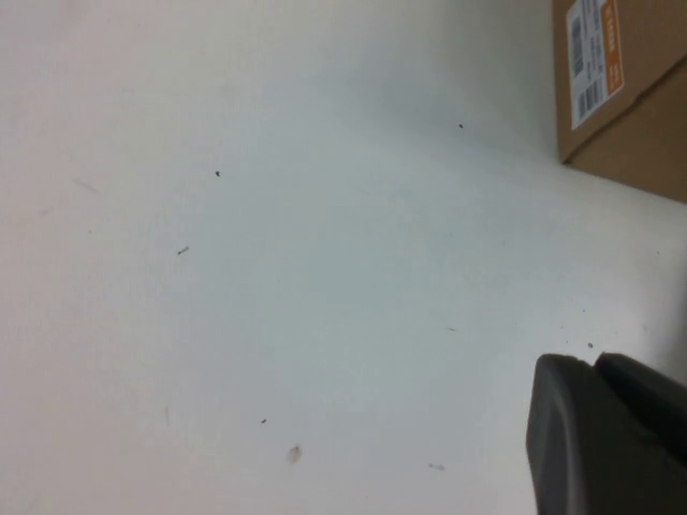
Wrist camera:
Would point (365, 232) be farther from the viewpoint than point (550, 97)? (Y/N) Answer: N.
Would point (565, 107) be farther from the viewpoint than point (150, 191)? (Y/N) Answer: Y.
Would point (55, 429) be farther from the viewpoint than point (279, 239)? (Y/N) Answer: N.
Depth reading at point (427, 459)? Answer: The camera is 335 mm from point (427, 459).
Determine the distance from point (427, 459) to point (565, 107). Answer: About 265 mm.
